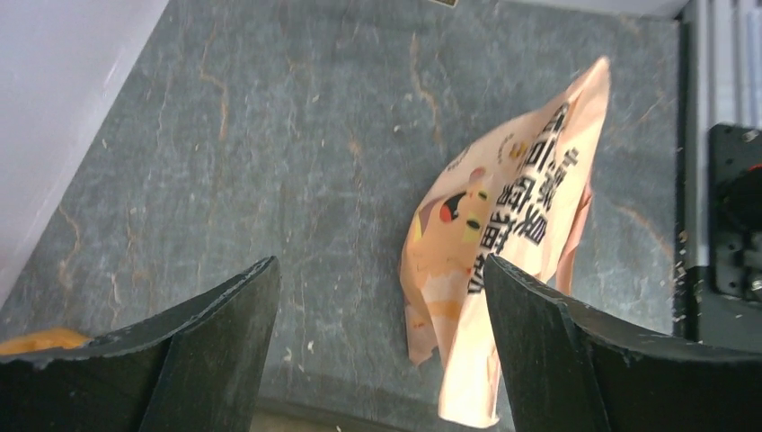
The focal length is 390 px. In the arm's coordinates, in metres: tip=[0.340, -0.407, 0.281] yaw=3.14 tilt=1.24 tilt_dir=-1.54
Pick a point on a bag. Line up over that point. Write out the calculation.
Bag: pixel (503, 207)
Where the gripper would land: (407, 324)
Offset right in the image ≈ 0.073 m
Offset up in the image ≈ 0.063 m
Image right, in the arm's axes = (cos(yaw), sin(yaw)) = (cos(3.14), sin(3.14)) = (-1.000, 0.002)
Image up, in the arm's axes = (-sin(yaw), cos(yaw)) = (-0.002, -1.000)
Move = offset right × image right + offset up × image up = 0.073 × (-1.000, 0.002) + 0.063 × (-0.002, -1.000) = (-0.073, -0.063) m
Target = tip + move = (0.340, -0.407) + (-0.073, -0.063) = (0.267, -0.470) m
Distance to move = √((-0.073)² + (-0.063)²) = 0.096 m
Lined up to begin with (within 0.02 m)? 0.096 ≥ 0.02, so no
